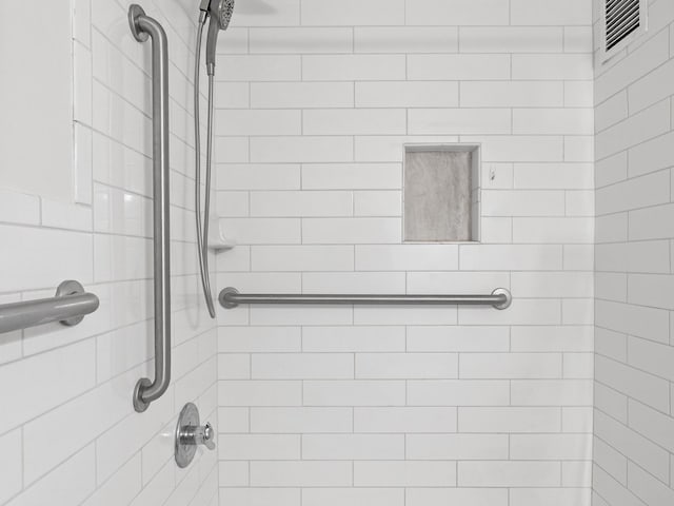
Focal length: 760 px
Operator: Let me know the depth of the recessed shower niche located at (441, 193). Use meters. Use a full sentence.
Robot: The distance from the camera to the recessed shower niche located at (441, 193) is 2.732 meters.
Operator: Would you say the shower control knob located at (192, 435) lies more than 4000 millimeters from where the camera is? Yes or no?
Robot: no
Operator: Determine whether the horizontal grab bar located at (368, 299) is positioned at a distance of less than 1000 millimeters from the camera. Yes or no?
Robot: no
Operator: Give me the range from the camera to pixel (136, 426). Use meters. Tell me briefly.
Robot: From the lens, pixel (136, 426) is about 1.969 meters away.
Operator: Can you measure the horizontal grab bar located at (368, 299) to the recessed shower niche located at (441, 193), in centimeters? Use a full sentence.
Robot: A straight line from the horizontal grab bar located at (368, 299) to the recessed shower niche located at (441, 193) would be 48.7 centimeters long.
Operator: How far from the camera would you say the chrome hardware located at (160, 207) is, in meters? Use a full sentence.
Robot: Looking through the camera, the chrome hardware located at (160, 207) is about 1.928 meters away.
